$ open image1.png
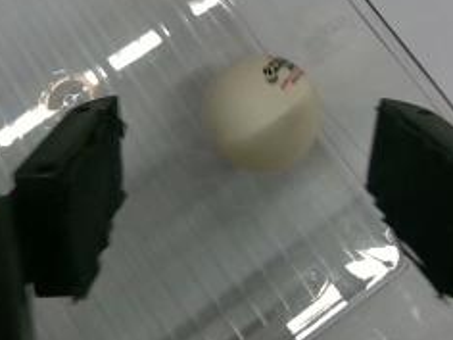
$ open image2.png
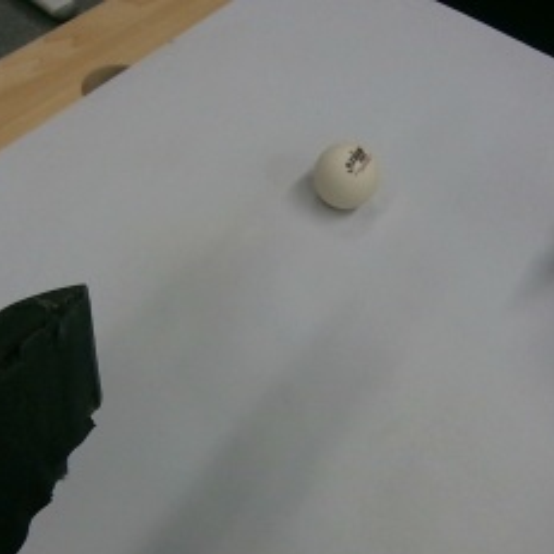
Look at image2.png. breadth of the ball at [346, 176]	4 cm
